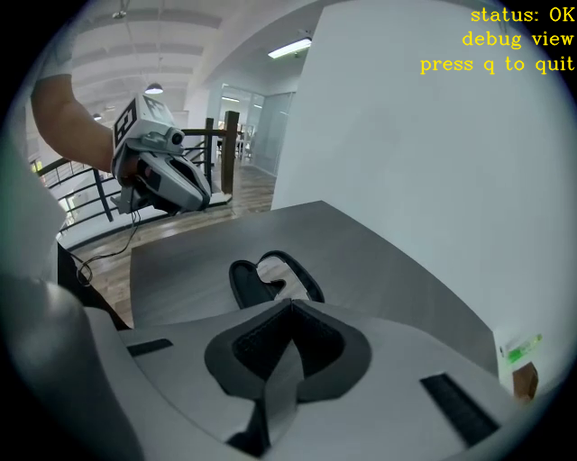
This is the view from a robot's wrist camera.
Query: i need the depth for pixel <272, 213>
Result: 18.6 inches or so.
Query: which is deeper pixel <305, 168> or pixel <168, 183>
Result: Looks like pixel <305, 168>.
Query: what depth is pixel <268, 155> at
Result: Around 141.7 inches.
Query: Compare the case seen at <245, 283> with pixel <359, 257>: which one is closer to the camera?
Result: The case seen at <245, 283> is in front.
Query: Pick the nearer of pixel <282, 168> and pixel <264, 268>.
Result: Pretty sure it's pixel <264, 268>.
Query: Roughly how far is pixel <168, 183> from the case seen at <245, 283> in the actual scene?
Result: It comes to 7.5 inches.
